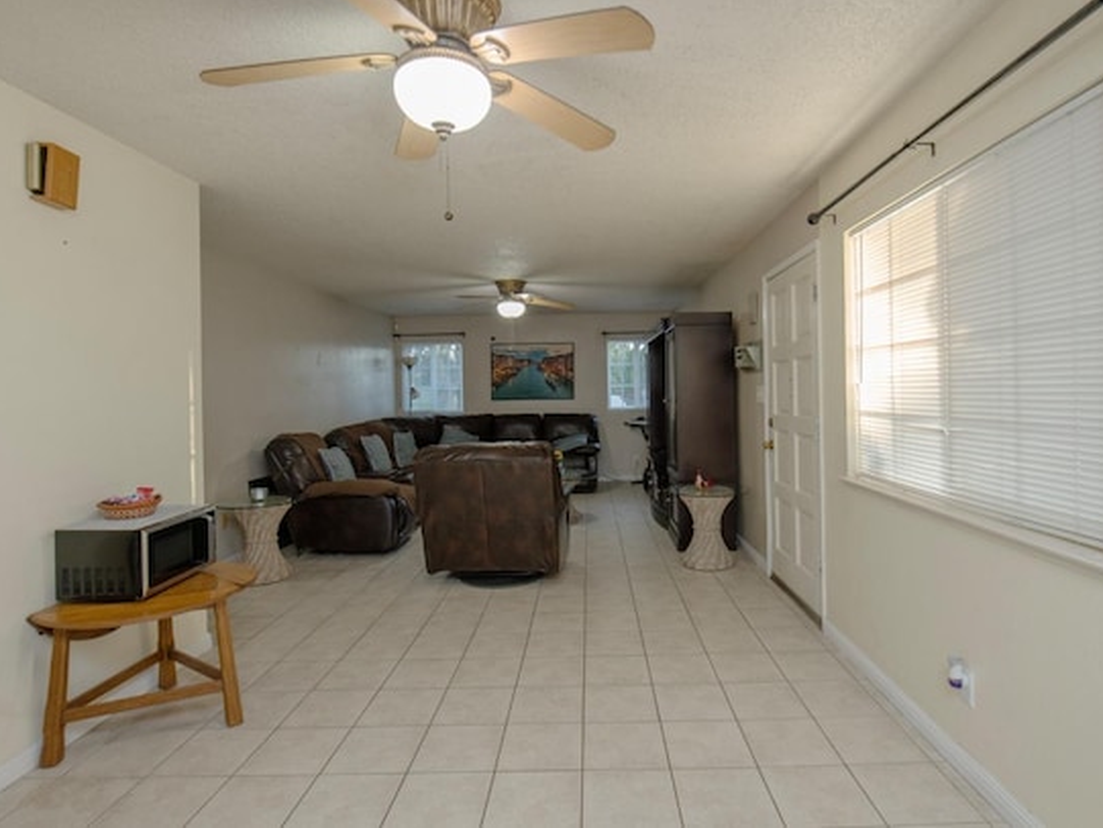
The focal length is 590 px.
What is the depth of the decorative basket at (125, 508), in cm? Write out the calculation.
Opposite edges: (96, 510), (161, 502)
Physical span: about 25.4 cm
Span in the image = sqrt((161 - 96)^2 + (510 - 502)^2) = 65 px
Depth = focal length * physical span / span in the image = 590 * 25.4 / 65 = 230.6 cm
